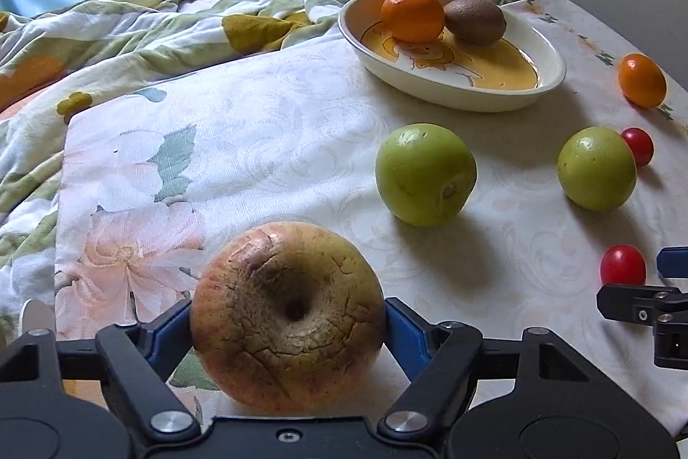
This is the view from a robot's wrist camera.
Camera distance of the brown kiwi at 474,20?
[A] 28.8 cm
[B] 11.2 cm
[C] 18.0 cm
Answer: A
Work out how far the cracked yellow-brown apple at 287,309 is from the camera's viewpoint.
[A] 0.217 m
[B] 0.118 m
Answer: B
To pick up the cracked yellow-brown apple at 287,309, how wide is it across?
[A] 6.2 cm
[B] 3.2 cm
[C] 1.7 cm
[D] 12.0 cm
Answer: A
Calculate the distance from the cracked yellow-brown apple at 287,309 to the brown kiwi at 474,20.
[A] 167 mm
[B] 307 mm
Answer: B
